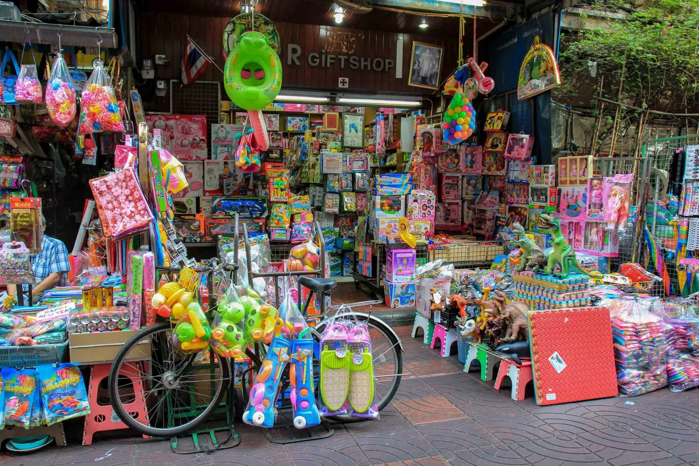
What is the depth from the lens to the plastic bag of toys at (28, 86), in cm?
476.2
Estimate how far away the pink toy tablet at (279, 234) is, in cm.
639.1
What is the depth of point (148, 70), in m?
7.078
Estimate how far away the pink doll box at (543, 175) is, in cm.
682.8
